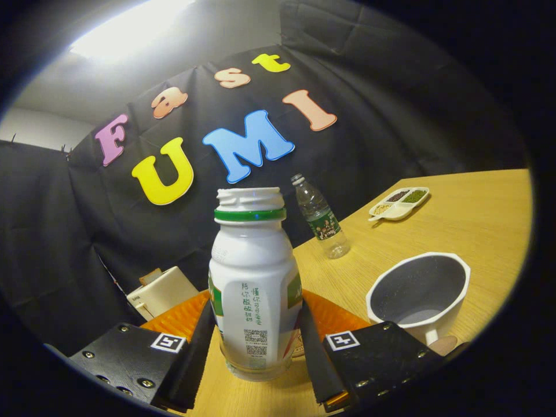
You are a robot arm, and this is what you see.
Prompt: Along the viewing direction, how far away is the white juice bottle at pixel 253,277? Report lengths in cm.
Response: 8.7

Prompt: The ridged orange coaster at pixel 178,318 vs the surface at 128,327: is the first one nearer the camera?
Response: nope

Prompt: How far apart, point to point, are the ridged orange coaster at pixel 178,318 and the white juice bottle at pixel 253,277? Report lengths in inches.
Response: 2.2

